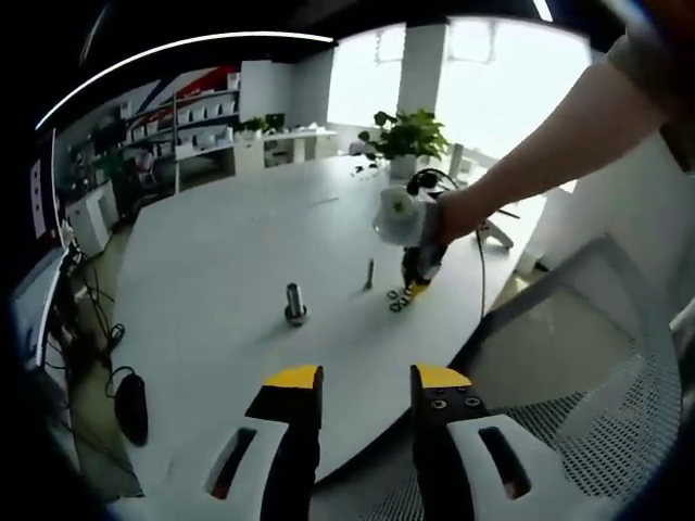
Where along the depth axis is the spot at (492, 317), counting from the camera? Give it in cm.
36.3 cm
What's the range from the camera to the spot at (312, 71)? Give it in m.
3.535 m
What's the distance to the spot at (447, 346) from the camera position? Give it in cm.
31.9 cm
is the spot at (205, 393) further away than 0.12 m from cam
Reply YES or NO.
YES
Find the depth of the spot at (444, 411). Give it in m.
0.069 m
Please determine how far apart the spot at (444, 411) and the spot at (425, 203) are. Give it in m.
0.239 m
